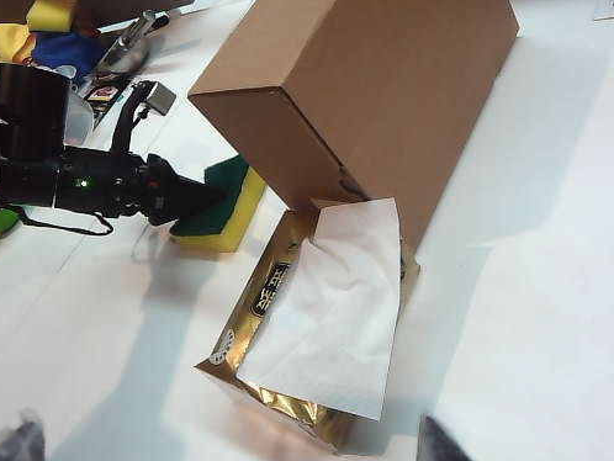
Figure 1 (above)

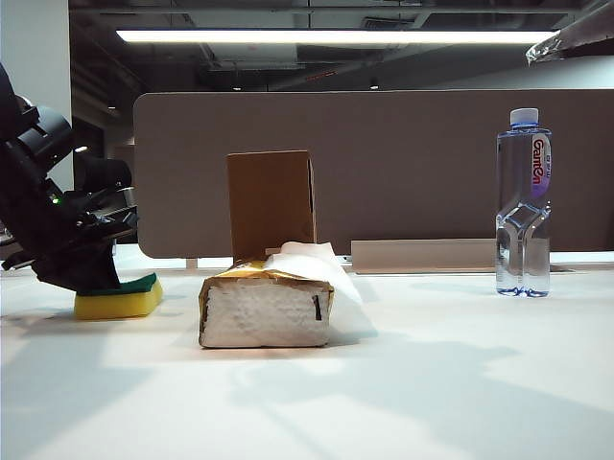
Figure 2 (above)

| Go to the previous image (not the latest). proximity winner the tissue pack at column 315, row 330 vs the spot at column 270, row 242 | The tissue pack at column 315, row 330 |
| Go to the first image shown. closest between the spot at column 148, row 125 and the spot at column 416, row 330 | The spot at column 416, row 330 |
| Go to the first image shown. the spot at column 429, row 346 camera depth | 0.362 metres |
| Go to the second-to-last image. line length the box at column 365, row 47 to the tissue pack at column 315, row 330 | 0.174 metres |
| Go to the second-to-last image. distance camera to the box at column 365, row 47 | 0.338 metres |
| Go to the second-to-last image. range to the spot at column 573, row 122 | 0.406 metres |
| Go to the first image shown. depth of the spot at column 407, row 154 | 0.383 metres |
